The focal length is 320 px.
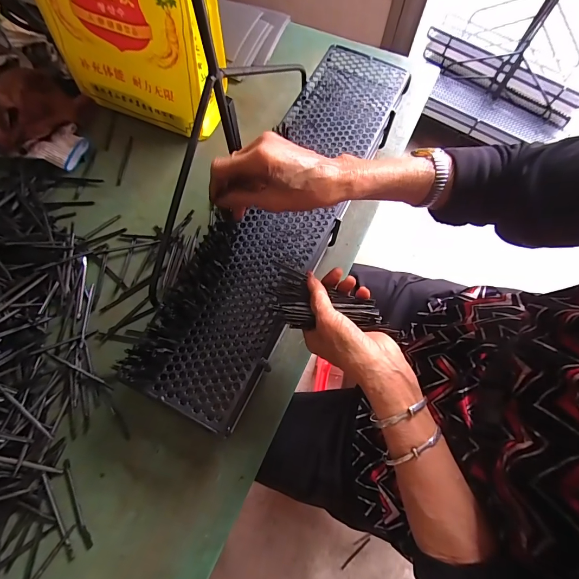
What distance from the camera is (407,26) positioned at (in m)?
1.171

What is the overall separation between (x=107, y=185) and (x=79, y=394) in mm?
349

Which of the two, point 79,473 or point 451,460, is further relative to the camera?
point 79,473

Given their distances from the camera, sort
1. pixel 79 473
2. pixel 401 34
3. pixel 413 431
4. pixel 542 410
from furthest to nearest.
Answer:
pixel 401 34 → pixel 79 473 → pixel 413 431 → pixel 542 410

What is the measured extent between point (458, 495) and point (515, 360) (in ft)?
0.412

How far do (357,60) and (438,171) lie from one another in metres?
0.318

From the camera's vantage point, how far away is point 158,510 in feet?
1.287

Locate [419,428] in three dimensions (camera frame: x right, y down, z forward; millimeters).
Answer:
(113, 120, 278)

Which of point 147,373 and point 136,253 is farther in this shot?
point 136,253

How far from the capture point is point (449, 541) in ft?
0.844

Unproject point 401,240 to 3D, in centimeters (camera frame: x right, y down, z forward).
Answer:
(41.8, -18.0, 118.9)

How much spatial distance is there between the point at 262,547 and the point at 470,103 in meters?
1.629

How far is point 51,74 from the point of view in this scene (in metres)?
0.623

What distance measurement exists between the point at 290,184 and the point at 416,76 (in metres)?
0.526

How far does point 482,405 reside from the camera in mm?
305

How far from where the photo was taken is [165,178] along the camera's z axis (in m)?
0.564

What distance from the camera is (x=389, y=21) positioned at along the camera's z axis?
1109 millimetres

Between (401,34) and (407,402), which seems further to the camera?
(401,34)

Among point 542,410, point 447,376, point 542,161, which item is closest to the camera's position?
point 542,410

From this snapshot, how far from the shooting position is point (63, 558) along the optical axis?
0.373 meters

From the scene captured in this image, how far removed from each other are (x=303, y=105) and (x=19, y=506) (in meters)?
0.661

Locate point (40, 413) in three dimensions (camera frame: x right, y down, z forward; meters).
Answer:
(-0.324, 0.162, 0.417)

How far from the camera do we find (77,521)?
38.7 centimetres
